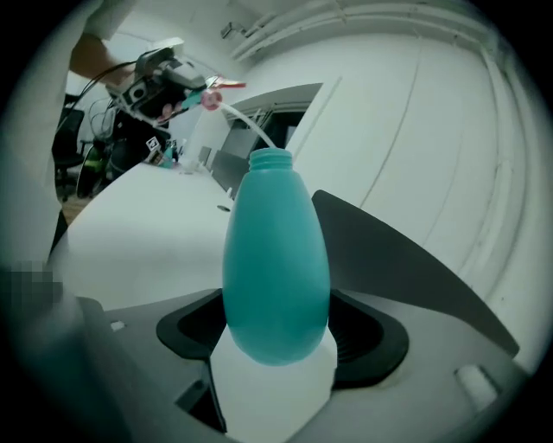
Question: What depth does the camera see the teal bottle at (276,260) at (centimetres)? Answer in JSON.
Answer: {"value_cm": 7.2}

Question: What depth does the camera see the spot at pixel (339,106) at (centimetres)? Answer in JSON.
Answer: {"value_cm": 56.3}

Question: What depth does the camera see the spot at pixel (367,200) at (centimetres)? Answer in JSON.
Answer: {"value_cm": 47.6}

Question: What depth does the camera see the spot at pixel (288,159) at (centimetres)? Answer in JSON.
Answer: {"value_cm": 9.2}

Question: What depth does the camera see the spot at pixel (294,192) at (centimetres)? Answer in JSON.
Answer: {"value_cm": 8.4}

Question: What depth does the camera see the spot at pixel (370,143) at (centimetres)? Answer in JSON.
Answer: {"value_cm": 46.8}

